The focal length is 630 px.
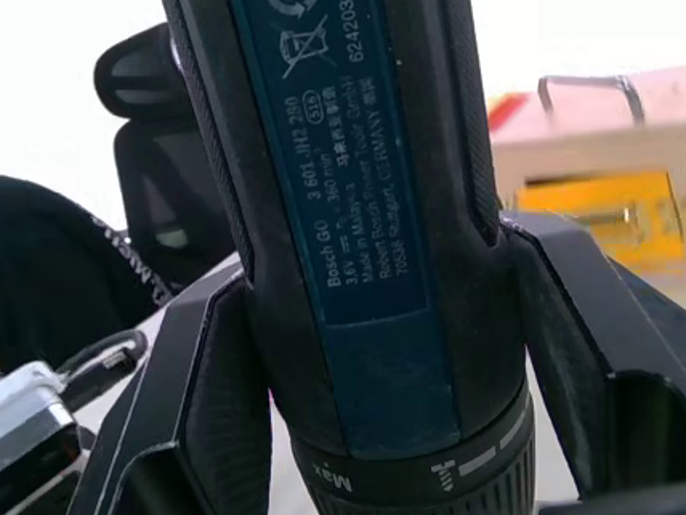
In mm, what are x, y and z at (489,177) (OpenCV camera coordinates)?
(17, -10, 74)

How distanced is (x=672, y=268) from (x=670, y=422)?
0.41 meters

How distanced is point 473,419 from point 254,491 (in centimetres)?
2.9

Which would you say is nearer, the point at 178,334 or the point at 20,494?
the point at 178,334

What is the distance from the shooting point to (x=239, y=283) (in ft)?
0.28

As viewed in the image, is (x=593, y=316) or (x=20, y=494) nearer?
(x=593, y=316)

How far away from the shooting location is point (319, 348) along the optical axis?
7.8 cm

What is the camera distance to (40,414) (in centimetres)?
23.6

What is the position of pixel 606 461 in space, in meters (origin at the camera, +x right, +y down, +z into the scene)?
(0.026, 0.020, 0.064)

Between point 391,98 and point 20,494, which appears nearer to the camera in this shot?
point 391,98

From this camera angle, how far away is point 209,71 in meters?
0.07

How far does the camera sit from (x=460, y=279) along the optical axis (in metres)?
0.07

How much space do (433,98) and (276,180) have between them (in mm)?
19

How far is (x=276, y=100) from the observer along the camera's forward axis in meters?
0.07

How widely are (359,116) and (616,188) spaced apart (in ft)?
1.30

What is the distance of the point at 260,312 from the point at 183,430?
0.066 ft

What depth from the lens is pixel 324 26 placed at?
0.06 metres

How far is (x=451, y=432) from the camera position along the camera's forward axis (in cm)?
8.3

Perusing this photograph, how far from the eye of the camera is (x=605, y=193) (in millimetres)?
423

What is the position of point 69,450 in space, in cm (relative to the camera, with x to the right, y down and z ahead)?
(-10.3, 7.2, 23.9)
